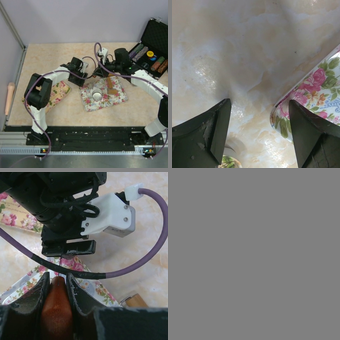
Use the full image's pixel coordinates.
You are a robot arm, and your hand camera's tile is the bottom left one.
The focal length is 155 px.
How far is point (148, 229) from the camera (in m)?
0.353
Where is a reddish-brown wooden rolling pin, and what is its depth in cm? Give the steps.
Position in the image: (56, 311)
Opposite edges: (43, 308), (70, 307)
Span in pixels = sqrt((70 - 43)**2 + (308 - 307)**2) = 27 px
True span ~ 1.3 cm
Depth = focal length * true span / span in pixels = 155 * 1.3 / 27 = 7.5 cm
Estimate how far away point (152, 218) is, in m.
0.359
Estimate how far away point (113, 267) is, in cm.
33.8
